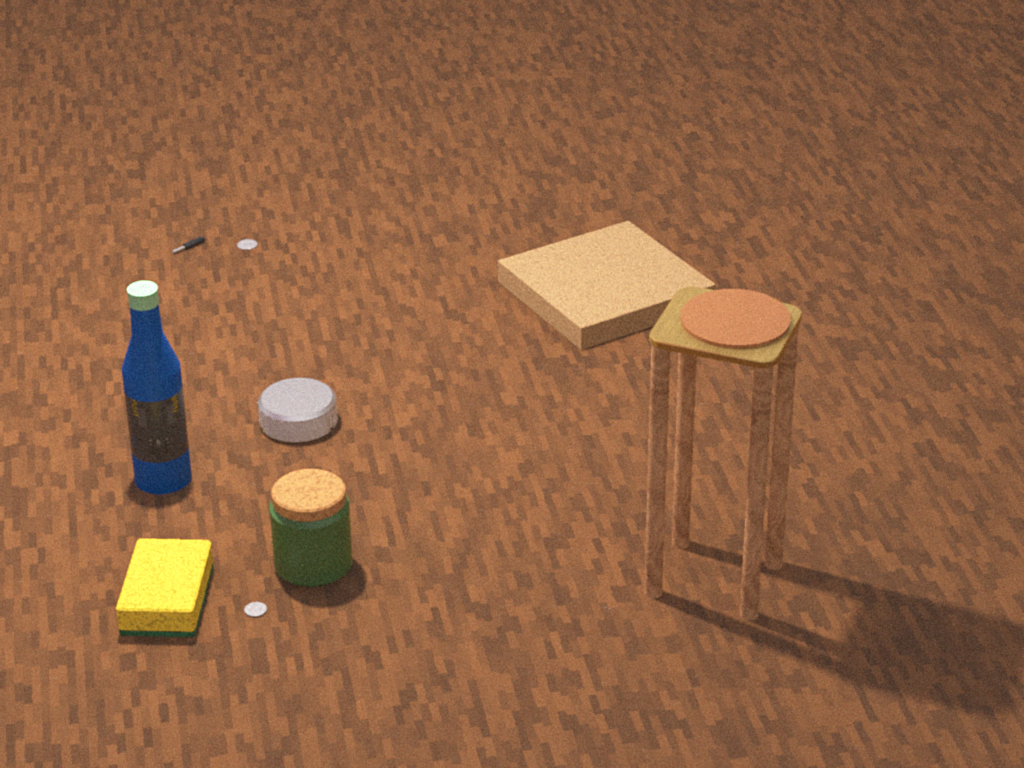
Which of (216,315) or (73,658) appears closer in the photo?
(73,658)

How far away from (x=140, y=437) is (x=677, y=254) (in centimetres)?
77.2

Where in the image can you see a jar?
[310,528]

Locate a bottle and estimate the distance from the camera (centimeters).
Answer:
(154, 399), 231.5 centimeters

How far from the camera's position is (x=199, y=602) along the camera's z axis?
2.196 metres

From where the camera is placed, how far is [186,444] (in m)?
2.372

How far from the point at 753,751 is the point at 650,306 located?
73.5cm

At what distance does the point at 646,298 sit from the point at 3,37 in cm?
122.7

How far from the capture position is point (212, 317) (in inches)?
105.54

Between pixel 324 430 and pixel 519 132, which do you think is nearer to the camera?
pixel 324 430

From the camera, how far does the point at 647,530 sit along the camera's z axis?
218.5 centimetres

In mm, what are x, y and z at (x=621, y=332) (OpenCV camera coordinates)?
(127, -60, 2632)

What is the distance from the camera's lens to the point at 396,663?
214.3cm

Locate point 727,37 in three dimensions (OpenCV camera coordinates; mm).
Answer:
(316, -509, 3344)

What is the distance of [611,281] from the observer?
2684 mm

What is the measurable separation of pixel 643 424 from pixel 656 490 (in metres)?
0.333

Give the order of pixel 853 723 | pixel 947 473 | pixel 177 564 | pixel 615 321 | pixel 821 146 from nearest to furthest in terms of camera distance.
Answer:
1. pixel 853 723
2. pixel 177 564
3. pixel 947 473
4. pixel 615 321
5. pixel 821 146

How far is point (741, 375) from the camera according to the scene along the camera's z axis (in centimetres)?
256.4

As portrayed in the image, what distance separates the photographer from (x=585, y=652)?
2154 millimetres
